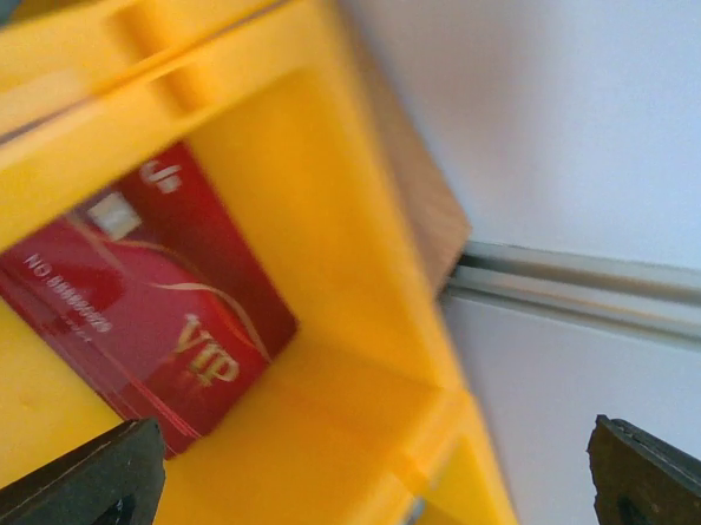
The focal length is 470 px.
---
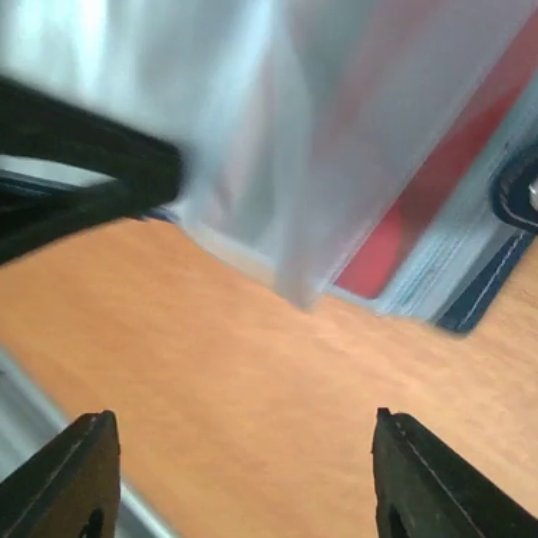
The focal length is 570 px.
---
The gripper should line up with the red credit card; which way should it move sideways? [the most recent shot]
right
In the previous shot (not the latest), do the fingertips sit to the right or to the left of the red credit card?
right
